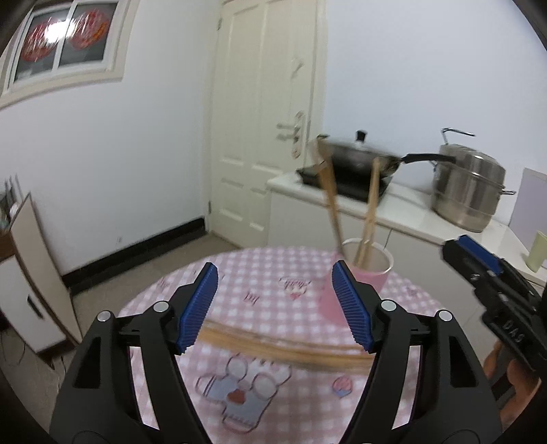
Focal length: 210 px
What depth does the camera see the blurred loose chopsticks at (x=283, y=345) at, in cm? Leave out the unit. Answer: 23.2
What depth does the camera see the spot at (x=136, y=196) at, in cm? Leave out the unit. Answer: 123.1
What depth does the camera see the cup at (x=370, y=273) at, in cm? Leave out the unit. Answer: 21.8
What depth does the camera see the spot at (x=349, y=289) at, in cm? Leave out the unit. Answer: 8.6
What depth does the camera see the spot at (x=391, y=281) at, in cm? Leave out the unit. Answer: 35.5
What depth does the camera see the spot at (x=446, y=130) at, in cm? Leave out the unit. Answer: 50.8
